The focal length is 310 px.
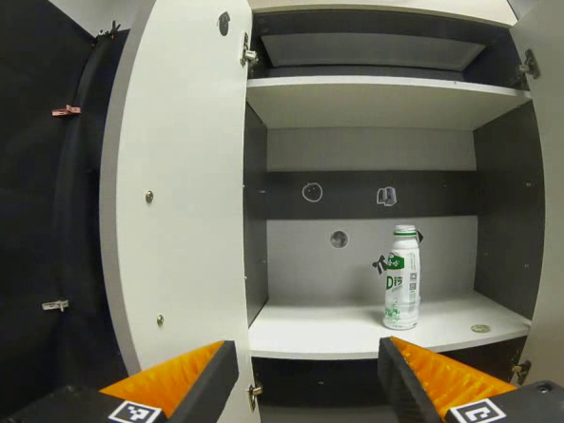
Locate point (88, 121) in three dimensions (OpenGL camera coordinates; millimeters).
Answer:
(-693, 351, -878)

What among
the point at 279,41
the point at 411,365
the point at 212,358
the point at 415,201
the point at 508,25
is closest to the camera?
the point at 411,365

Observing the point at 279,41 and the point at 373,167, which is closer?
the point at 279,41

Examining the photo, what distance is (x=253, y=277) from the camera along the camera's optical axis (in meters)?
0.533

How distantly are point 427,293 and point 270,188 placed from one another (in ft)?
1.542

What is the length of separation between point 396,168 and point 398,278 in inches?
12.18

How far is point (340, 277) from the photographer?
67.5 cm

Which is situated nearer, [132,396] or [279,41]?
[132,396]

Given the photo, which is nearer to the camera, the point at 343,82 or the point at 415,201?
the point at 343,82

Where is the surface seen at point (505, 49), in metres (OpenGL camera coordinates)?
(0.420, 0.351, -0.383)

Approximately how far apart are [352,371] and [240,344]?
38.6 centimetres

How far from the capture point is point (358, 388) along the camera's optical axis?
53.8cm

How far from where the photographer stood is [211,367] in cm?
12.4

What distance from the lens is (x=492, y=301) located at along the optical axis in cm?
51.9

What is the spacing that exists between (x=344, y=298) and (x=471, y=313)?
29.3 centimetres

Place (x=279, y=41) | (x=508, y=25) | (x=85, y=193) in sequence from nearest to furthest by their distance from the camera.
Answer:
(x=508, y=25)
(x=279, y=41)
(x=85, y=193)

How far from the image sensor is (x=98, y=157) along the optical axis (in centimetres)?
89.3

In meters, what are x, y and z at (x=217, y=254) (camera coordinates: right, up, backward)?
(-0.072, -0.054, -0.329)

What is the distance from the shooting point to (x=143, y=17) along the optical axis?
165 mm

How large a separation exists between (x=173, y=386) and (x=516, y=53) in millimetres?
664

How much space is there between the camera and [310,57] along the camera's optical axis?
0.602 m

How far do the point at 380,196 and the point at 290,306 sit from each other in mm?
347

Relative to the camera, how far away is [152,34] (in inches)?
6.89
